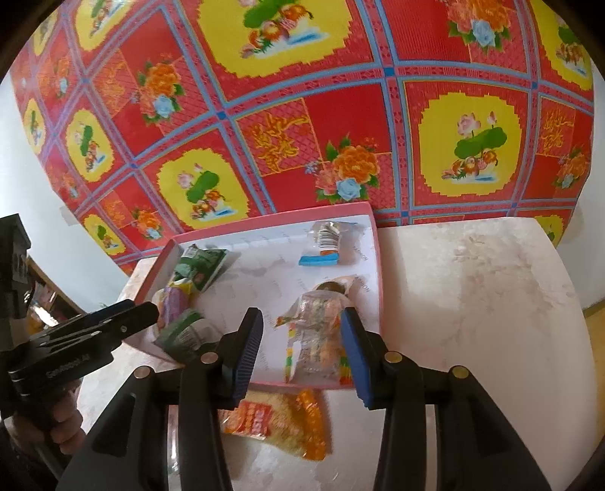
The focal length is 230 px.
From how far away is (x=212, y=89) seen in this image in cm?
15.7

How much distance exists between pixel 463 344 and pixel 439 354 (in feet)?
0.067

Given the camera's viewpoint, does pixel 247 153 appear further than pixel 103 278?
No

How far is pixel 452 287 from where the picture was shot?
0.547ft

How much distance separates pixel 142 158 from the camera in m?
0.214

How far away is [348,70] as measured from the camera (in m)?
0.136

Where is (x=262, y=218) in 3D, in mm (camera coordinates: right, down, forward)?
(-47, -40, 265)

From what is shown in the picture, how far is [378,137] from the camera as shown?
17.6 cm

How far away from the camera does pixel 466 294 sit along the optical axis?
0.157m

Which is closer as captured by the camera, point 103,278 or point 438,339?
point 438,339

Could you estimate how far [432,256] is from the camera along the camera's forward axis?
0.638 feet

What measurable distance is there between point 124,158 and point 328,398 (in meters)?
0.341

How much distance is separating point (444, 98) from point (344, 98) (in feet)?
0.281

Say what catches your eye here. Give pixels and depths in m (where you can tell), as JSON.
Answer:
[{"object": "orange packet", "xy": [275, 419], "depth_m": 0.123}, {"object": "pink-rimmed box lid", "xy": [378, 272]}, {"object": "blue-edged packet", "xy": [324, 241], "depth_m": 0.205}]

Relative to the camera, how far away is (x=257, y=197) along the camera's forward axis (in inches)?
9.67

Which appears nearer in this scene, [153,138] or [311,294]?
[311,294]

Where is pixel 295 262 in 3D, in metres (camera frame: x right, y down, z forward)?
(-0.008, 0.010, 0.241)

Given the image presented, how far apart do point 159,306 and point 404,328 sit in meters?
0.245
